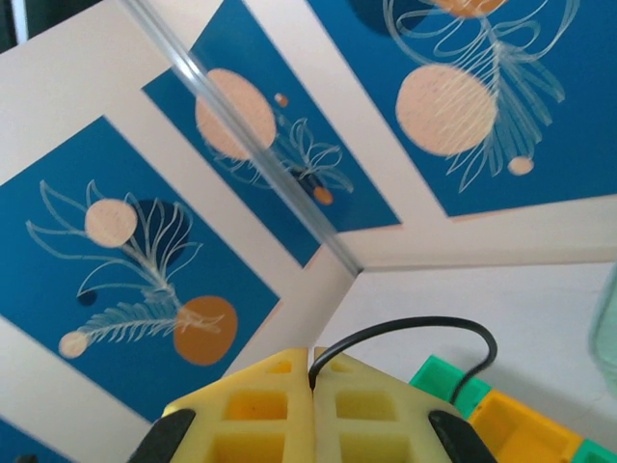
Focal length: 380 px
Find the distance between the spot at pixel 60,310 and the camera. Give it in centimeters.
74.7 centimeters

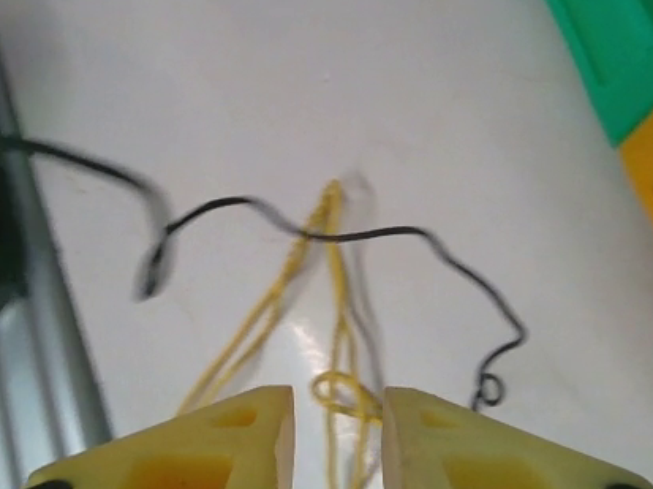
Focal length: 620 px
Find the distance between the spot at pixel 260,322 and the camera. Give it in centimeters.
25.0 centimeters

